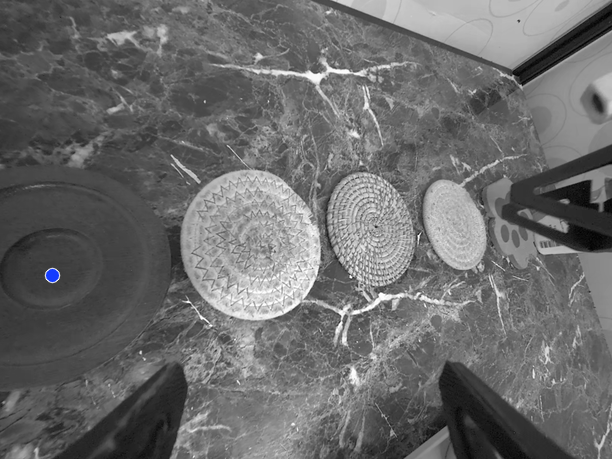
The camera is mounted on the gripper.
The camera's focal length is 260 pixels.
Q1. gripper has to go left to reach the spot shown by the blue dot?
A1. Yes.

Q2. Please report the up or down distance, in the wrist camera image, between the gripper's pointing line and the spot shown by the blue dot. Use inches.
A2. 0.2 up

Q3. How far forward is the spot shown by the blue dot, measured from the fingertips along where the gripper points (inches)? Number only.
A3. 2.1

